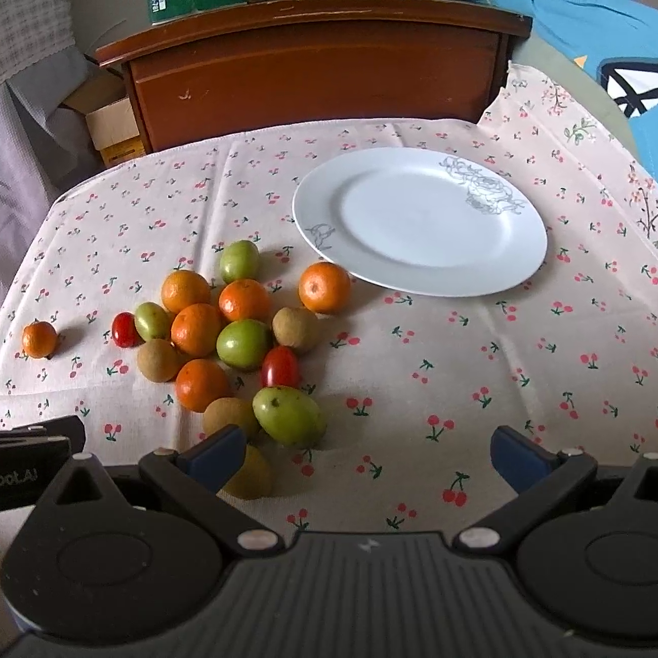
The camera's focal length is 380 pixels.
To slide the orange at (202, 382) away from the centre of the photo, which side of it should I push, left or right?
Right.
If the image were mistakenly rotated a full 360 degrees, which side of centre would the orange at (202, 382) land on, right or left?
Left.
